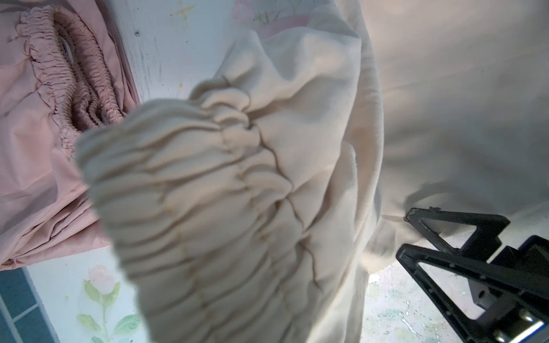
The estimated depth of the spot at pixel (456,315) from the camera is 147 millimeters.
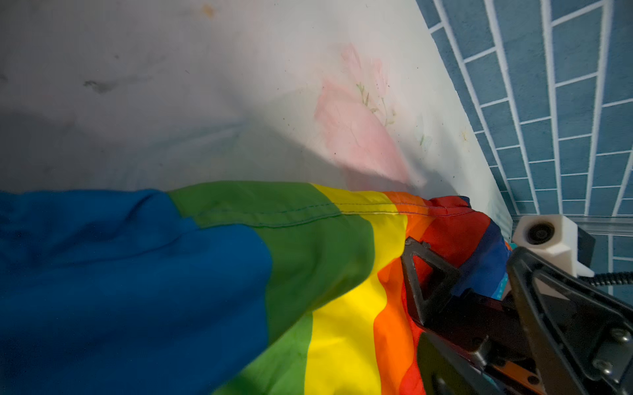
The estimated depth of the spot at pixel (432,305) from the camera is 205 millimeters.
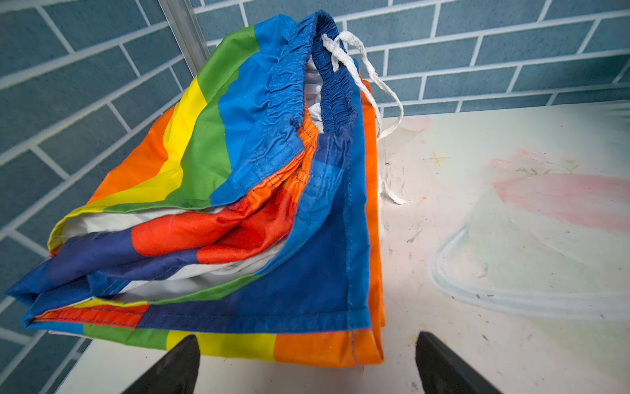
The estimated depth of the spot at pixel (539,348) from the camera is 151 millimeters.
